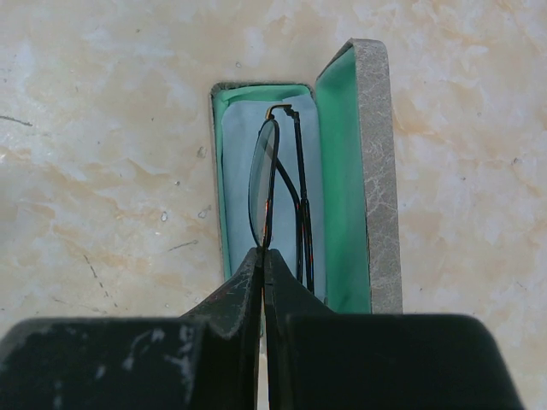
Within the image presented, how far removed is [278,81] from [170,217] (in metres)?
0.11

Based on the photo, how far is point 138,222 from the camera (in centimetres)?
20.9

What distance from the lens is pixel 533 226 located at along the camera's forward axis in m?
0.27

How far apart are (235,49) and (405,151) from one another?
0.14 m

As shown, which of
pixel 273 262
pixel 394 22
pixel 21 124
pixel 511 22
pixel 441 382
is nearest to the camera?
pixel 441 382

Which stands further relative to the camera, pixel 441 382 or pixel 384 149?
pixel 384 149

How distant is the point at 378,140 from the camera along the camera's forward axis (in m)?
0.15

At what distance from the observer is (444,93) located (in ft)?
0.81

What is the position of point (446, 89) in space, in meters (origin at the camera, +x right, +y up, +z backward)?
(0.130, 0.089, -0.248)

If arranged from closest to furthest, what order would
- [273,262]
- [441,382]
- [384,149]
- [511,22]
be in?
[441,382] < [273,262] < [384,149] < [511,22]

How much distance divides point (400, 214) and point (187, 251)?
0.15 metres

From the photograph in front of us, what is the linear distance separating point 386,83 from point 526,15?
0.681 feet

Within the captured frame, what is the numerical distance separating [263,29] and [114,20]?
0.09 meters

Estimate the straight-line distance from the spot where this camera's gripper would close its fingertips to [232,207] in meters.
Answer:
0.07

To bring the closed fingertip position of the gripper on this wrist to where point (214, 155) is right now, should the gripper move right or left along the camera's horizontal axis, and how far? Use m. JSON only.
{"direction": "left", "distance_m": 0.034}

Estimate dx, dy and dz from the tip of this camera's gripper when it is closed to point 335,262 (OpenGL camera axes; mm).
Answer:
(40, -12, -49)

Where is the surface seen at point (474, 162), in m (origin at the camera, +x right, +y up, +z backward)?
(0.156, 0.035, -0.257)

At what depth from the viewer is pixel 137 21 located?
203 millimetres

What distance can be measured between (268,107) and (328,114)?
4.1 cm

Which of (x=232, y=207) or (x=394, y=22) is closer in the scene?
(x=232, y=207)

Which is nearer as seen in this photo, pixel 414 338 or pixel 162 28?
pixel 414 338

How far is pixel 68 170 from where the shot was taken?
0.20 metres

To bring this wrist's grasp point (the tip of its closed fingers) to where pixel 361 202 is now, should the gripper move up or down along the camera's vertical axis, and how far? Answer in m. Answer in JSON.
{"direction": "up", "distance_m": 0.022}

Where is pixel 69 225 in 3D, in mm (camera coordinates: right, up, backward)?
(-123, -11, -201)

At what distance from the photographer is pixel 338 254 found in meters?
0.19

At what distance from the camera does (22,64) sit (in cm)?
19.1

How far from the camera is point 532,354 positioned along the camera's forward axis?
0.28 metres
